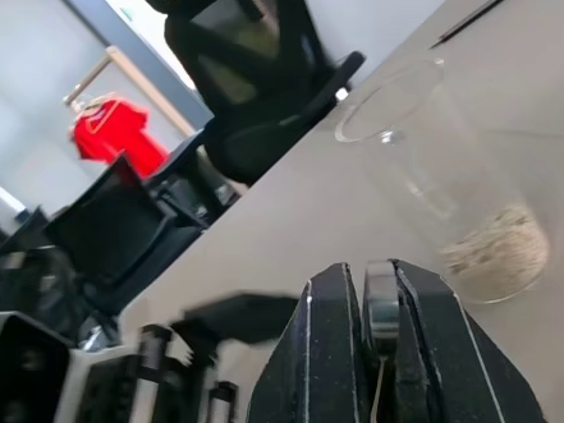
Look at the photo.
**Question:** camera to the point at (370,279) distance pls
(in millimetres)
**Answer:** 79 mm.

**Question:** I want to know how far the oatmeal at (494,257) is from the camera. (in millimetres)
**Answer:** 247 mm.

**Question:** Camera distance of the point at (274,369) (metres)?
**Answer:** 0.069 m.

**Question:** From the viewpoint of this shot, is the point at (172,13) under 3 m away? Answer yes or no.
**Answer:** Yes.

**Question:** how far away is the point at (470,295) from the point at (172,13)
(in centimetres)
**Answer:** 109.2 cm.

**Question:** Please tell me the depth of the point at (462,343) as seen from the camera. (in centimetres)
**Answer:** 6.7 cm.

